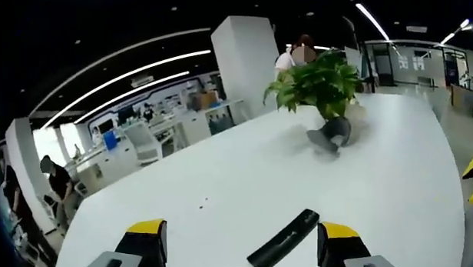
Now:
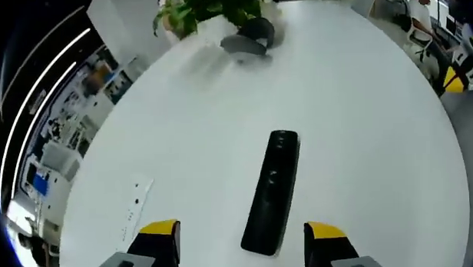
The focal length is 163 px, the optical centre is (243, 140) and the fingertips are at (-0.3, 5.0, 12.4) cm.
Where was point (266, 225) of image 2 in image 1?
[270, 256]
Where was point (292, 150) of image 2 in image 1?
[311, 225]
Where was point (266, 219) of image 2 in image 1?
[269, 253]
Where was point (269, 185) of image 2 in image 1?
[284, 238]
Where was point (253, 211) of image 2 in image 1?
[265, 246]
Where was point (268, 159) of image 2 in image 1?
[294, 224]
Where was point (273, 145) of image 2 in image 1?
[302, 218]
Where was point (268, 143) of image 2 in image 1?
[298, 215]
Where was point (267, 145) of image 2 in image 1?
[297, 216]
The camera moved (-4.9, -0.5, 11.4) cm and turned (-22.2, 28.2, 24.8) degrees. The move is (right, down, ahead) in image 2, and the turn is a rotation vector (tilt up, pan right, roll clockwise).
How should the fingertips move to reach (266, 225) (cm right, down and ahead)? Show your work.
Match in image 1: (270, 256)
Lens distortion: too large to triangulate
Depth by eye: about 15.2 cm
Right of the camera: about 2.3 cm
Down from the camera: about 8.7 cm
Offset = (right, down, depth) - fingertips = (2.3, 8.7, 15.2) - (-0.3, 5.0, 12.4) = (2.6, 3.7, 2.8) cm
Between the fingers? no
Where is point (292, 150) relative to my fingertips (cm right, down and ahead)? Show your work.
Match in image 1: (311, 225)
Lens distortion: too large to triangulate
Depth by eye: about 19.2 cm
Right of the camera: about 6.0 cm
Down from the camera: about 1.2 cm
Offset = (right, down, depth) - fingertips = (6.0, 1.2, 19.2) - (-0.3, 5.0, 12.4) = (6.3, -3.8, 6.8) cm
Between the fingers? no
